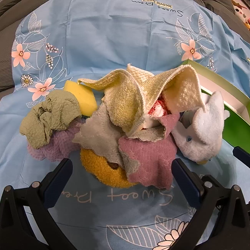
- What depth would a depth sensor at the camera report for the blue sheet near (115, 38) (centimeters)? Format: JSON
- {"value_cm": 28.0}
- The spot at pixel (98, 79) — depth (centimeters)? Format: JSON
- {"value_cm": 29.6}
- What distance is the spot at pixel (71, 83) from the camera at (centimeters)? Format: JSON
- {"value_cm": 21.4}
- Find the distance between the spot at pixel (50, 93) and the camera. [centimeters] Format: JSON
- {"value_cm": 15.1}
- From this vantage point, how far off is the spot at pixel (222, 150) (centimeters)? Format: JSON
- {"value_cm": 17.9}
- how much deeper in the frame is the spot at pixel (77, 66) than the spot at pixel (59, 149)
[centimeters] Format: JSON
- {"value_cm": 18.8}
- Please report the distance between the lens and the spot at pixel (89, 197). [centimeters] Format: JSON
- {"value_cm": 12.9}
